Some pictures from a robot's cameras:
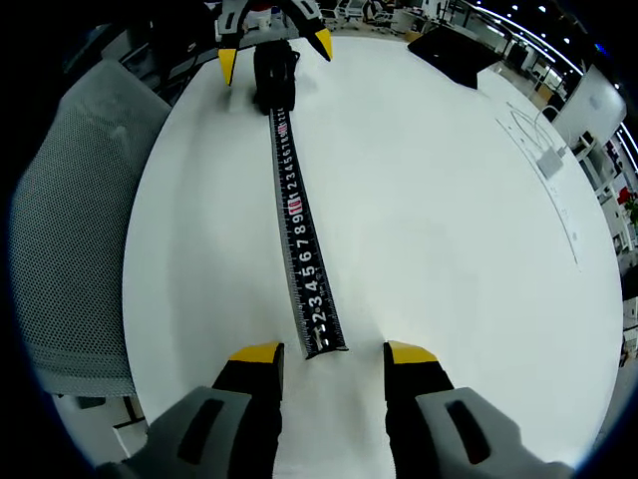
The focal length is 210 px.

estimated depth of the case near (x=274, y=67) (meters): 0.159
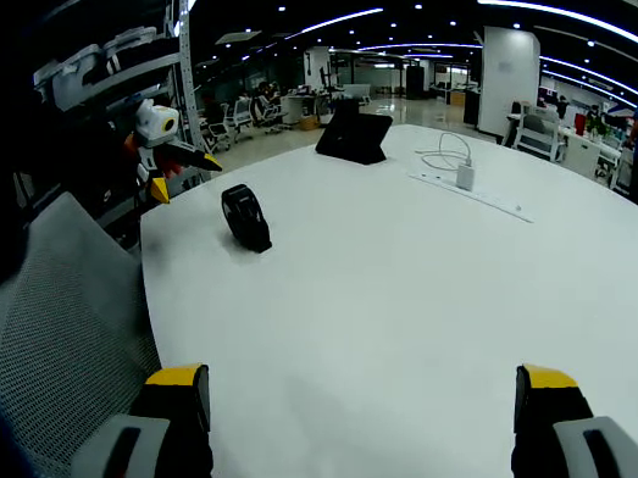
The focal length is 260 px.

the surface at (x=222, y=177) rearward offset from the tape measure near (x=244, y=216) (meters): 0.360
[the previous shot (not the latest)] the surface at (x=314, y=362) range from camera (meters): 0.124
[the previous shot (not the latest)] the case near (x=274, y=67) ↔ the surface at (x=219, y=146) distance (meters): 0.106
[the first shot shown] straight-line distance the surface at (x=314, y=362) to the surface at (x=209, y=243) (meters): 0.121
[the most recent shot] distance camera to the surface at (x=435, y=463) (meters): 0.127
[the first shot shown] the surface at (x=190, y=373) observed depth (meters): 0.114
